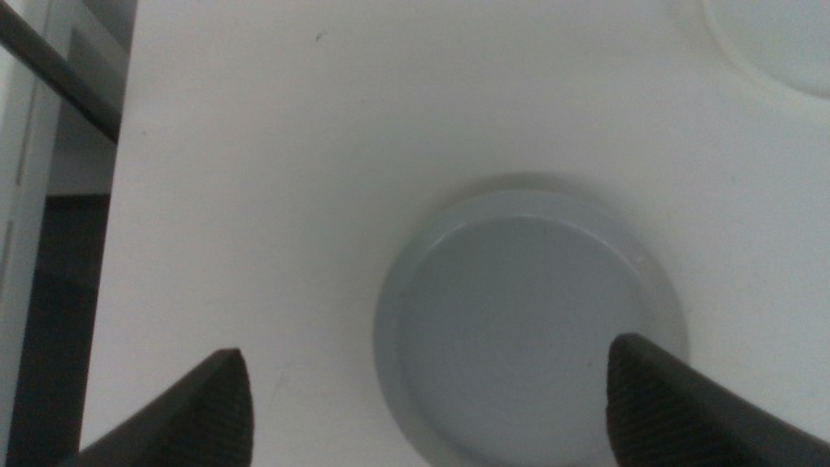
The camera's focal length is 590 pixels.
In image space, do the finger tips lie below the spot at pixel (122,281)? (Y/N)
Y.

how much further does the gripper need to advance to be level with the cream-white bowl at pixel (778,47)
34.7 centimeters ahead.

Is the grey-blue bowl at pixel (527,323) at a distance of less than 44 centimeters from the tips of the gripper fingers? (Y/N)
Y

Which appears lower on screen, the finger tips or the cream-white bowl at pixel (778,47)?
In the photo, the finger tips appear lower than the cream-white bowl at pixel (778,47).

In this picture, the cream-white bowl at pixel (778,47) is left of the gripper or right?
Should be right.

